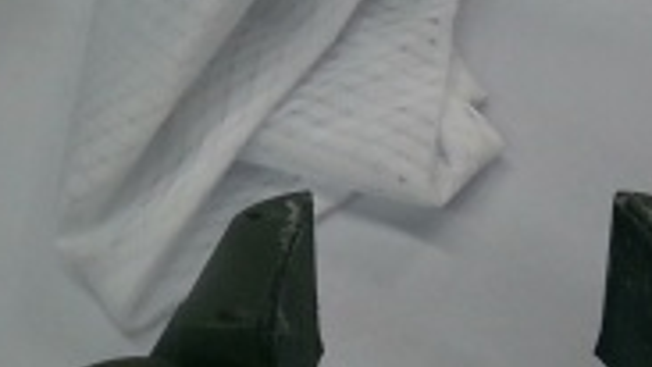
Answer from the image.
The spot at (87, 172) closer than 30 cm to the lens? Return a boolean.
True
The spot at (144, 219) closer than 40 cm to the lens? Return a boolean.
True
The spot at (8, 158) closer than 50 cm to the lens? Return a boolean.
True
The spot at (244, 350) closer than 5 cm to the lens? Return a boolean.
False
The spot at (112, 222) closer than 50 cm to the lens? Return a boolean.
True
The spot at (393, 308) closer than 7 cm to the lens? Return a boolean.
False
